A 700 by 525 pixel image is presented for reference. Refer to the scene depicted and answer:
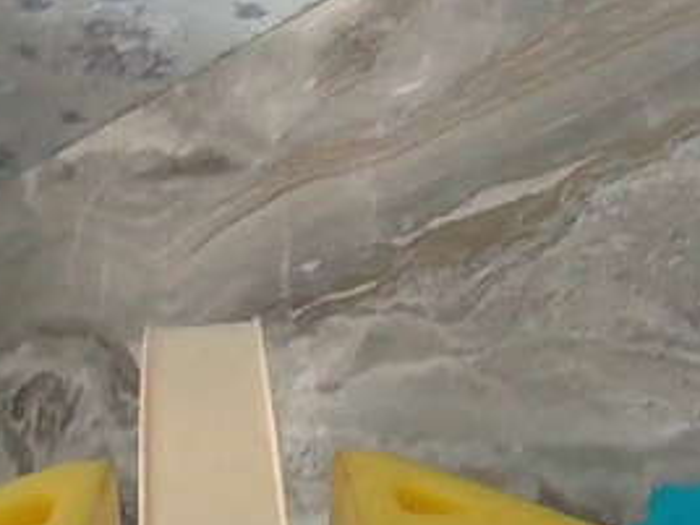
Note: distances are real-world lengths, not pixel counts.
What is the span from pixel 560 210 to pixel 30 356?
0.262m

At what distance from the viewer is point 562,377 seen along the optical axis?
0.287 m

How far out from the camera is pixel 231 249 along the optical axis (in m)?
0.387

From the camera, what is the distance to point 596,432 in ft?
0.911

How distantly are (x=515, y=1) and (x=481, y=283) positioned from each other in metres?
0.094

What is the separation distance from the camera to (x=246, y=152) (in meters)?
0.397

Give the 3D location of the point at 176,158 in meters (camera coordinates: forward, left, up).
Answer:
(0.426, 0.074, 0.044)

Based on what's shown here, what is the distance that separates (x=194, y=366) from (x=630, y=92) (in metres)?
0.175

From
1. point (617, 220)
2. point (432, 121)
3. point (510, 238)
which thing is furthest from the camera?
point (432, 121)

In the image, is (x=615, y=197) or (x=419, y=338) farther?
(x=419, y=338)

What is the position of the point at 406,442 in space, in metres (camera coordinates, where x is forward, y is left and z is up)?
(0.313, -0.015, -0.052)

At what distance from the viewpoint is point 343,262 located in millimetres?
349

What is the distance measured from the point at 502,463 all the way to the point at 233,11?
0.205 m

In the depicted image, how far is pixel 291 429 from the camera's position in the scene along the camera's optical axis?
0.343 meters

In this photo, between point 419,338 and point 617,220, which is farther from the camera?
point 419,338

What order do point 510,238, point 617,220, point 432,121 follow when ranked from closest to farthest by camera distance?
1. point 617,220
2. point 510,238
3. point 432,121

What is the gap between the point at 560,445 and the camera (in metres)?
0.283

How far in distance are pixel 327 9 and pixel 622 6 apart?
0.125 metres

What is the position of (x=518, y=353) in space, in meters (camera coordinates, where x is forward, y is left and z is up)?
(0.298, -0.046, -0.024)

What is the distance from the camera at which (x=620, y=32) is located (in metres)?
0.304

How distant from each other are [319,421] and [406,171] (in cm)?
8.6

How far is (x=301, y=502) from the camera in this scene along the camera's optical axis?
332 millimetres
